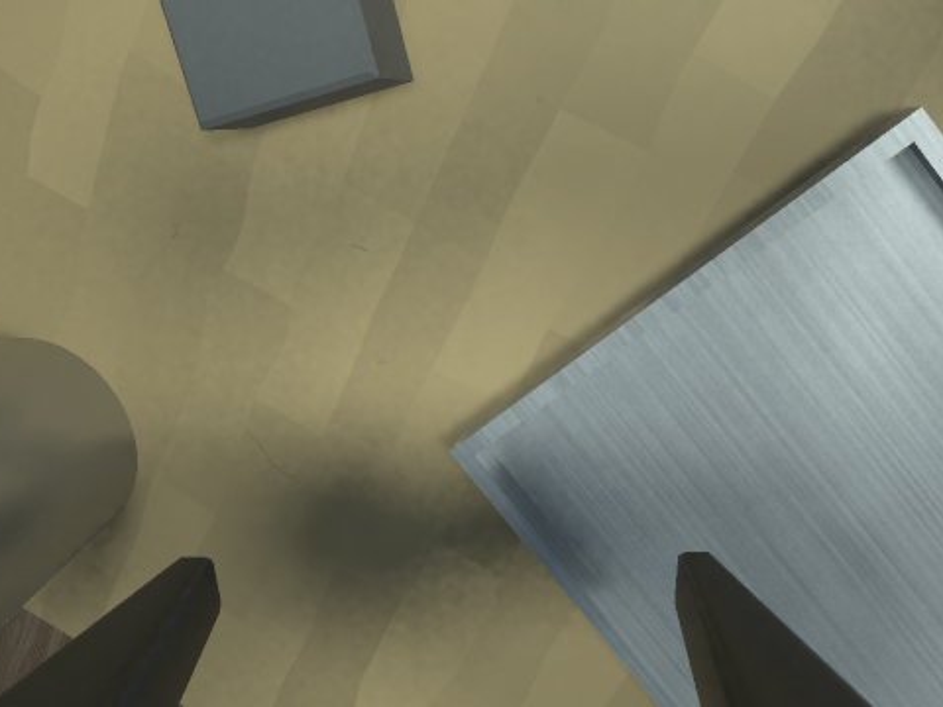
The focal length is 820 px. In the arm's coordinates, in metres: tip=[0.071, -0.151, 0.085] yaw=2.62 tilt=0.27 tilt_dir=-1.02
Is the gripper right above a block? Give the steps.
Block: at (283, 55)
Going straight down, the gripper lands at: (543, 411)
Gap right in the picture ≈ -0.043 m
Gap up in the picture ≈ 0.071 m
Picture right, in the arm's axes = (cos(yaw), sin(yaw)) = (cos(2.62), sin(2.62)) = (-0.867, 0.498)
Picture up, in the arm's axes = (-sin(yaw), cos(yaw)) = (-0.498, -0.867)
Move = gap right × picture right + gap up × picture up = -0.043 × (-0.867, 0.498) + 0.071 × (-0.498, -0.867) = (0.002, -0.083) m
Target = tip + move = (0.071, -0.151) + (0.002, -0.083) = (0.073, -0.234) m
Length of the move = √(0.002² + (-0.083)²) = 0.083 m
Lined up (within 0.02 m)? 0.083 ≥ 0.02, so no
